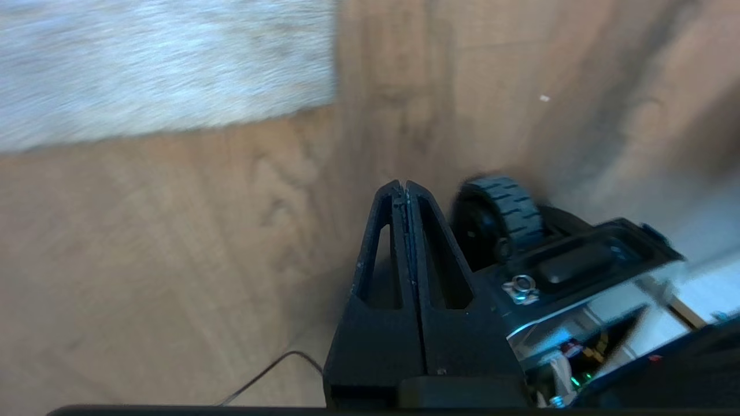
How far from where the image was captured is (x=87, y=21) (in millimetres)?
278

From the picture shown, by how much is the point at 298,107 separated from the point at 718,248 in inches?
66.26

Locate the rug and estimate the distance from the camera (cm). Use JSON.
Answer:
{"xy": [162, 63], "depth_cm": 31.0}

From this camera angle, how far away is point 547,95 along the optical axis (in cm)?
53.2

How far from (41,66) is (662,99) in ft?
2.794

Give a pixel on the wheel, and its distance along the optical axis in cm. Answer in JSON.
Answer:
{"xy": [502, 214], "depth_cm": 49.4}

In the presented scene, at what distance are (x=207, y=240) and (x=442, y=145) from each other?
338 millimetres

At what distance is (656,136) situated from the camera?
2.327ft

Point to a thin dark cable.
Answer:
(265, 371)

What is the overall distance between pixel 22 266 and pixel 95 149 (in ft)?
0.560

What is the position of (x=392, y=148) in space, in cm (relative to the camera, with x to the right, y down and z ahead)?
(3.0, -9.0, 49.0)

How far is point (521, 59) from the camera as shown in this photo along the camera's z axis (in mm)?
473

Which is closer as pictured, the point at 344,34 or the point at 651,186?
the point at 344,34

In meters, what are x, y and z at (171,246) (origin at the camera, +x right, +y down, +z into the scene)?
(-0.244, 0.037, 0.454)

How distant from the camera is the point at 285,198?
1.559 ft

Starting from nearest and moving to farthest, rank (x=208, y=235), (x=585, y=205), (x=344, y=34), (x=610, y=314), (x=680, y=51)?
1. (x=344, y=34)
2. (x=610, y=314)
3. (x=208, y=235)
4. (x=680, y=51)
5. (x=585, y=205)

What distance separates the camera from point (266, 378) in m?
0.739

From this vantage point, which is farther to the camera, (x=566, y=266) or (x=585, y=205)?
(x=585, y=205)

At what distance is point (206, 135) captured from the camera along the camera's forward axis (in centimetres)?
38.4

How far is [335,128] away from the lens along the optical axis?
43.8 cm
